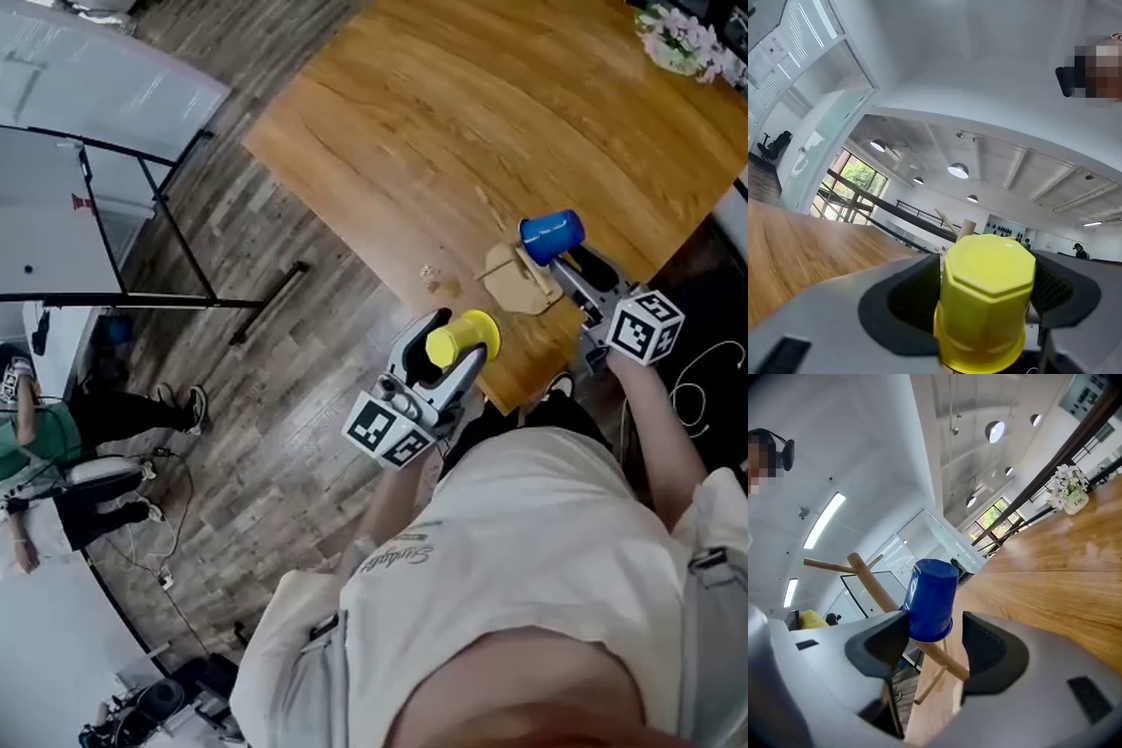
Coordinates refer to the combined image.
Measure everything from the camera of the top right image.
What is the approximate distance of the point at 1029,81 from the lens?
1.364 metres

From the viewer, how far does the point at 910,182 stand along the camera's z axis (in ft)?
25.327

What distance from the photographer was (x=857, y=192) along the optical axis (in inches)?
64.80

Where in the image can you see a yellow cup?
(984,298)

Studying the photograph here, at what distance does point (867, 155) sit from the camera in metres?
5.339

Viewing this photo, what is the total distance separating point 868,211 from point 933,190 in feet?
11.217

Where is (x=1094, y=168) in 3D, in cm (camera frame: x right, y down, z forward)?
(173.6, -20.1, 85.6)

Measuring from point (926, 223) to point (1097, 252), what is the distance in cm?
756.8

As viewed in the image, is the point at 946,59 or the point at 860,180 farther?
the point at 860,180

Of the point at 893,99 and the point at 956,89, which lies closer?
the point at 956,89

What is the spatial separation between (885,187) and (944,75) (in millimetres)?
6387

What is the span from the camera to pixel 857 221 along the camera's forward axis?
641.3 centimetres

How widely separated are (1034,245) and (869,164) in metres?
8.793

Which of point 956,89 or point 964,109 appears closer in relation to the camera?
point 964,109

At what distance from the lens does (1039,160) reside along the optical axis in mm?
3395

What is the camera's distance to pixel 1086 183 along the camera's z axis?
2.593m

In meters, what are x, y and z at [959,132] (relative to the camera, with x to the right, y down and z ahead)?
(0.521, -1.268, 3.015)

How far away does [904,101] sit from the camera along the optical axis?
1921mm
